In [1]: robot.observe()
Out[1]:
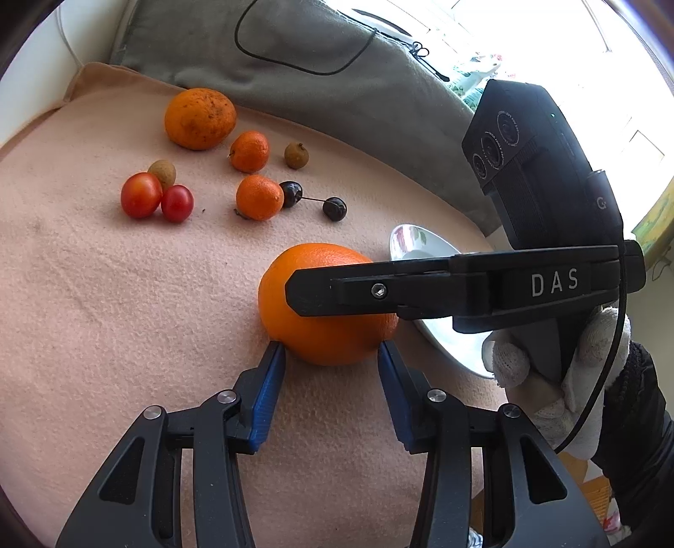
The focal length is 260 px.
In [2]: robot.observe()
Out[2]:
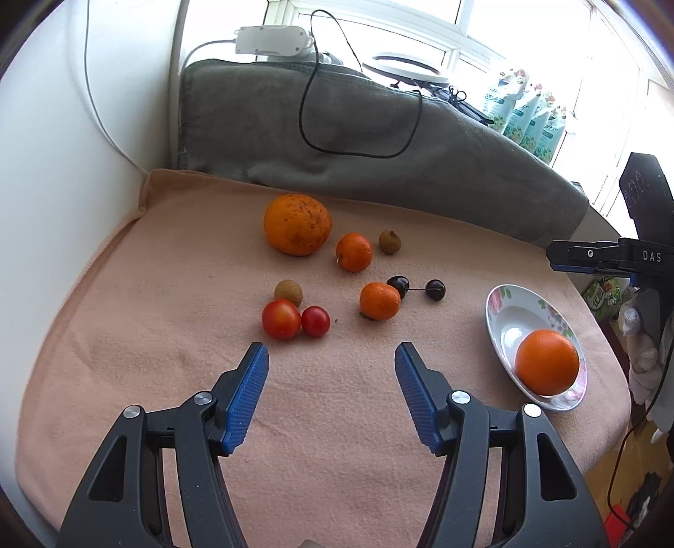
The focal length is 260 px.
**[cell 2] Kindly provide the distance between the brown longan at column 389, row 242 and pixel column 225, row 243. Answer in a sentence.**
The segment joining the brown longan at column 389, row 242 and pixel column 225, row 243 has a length of 19 centimeters.

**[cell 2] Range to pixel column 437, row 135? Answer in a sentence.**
The distance from the camera to pixel column 437, row 135 comes out to 30 centimeters.

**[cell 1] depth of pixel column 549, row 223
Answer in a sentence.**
Looking through the camera, pixel column 549, row 223 is about 8 centimeters away.

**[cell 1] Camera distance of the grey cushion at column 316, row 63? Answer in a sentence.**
The picture puts the grey cushion at column 316, row 63 at a depth of 24 centimeters.

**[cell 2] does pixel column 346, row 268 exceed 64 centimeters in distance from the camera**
No.

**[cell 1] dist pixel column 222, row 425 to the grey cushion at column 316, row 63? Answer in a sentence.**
In the real scene, pixel column 222, row 425 and the grey cushion at column 316, row 63 are separated by 37 centimeters, point to point.

